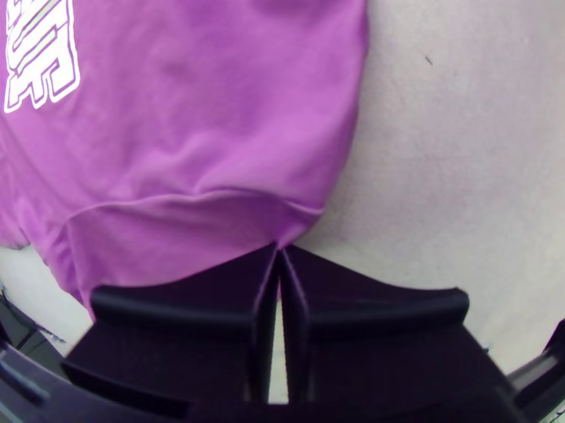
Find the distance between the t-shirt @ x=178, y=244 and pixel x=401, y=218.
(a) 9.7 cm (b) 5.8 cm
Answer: (a) 9.7 cm
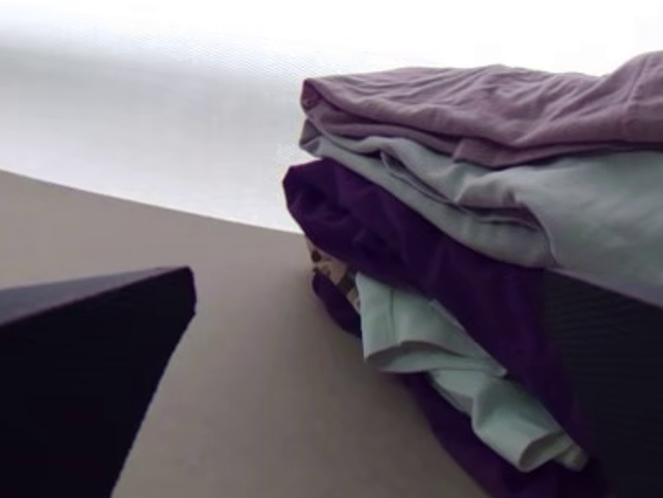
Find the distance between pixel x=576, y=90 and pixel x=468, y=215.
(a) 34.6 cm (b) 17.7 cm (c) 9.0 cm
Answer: (c) 9.0 cm
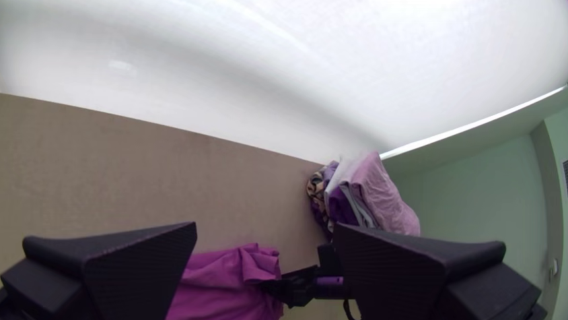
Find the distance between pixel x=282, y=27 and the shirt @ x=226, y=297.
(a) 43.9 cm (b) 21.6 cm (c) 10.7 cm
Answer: (a) 43.9 cm
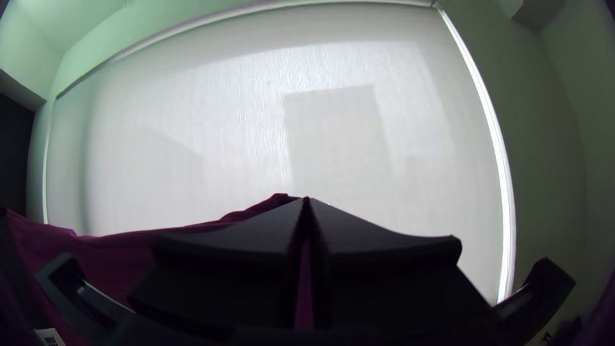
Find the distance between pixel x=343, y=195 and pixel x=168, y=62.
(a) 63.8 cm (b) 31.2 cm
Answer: (a) 63.8 cm
